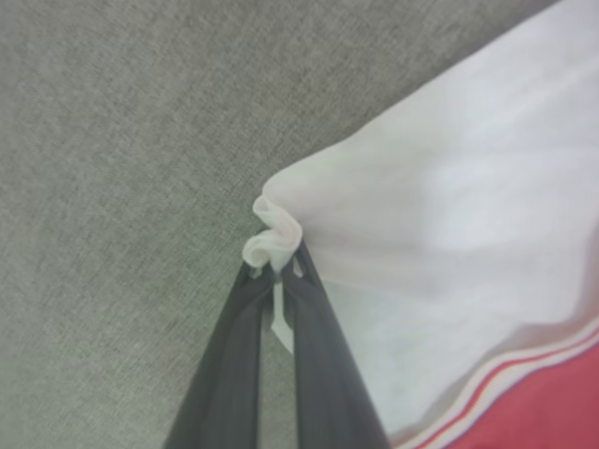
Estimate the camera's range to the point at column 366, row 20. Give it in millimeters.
Roughly 75 millimeters.

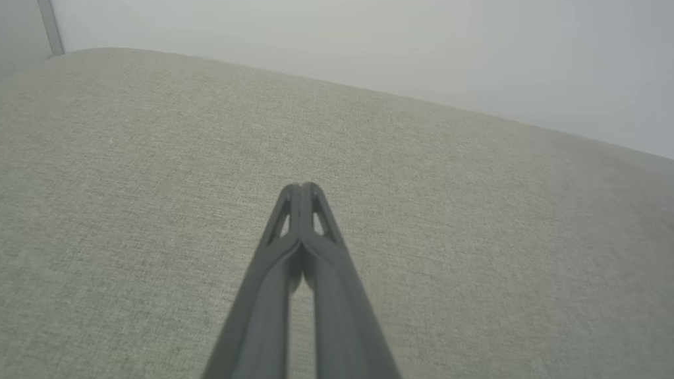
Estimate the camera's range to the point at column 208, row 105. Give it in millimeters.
Roughly 334 millimeters.

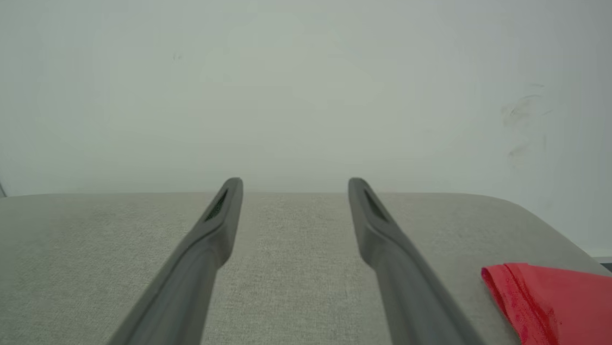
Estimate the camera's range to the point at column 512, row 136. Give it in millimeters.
Roughly 594 millimeters.

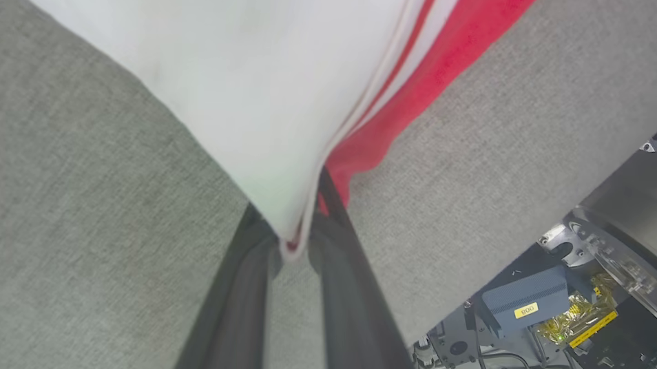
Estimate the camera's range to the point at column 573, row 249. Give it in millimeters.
Roughly 507 millimeters.

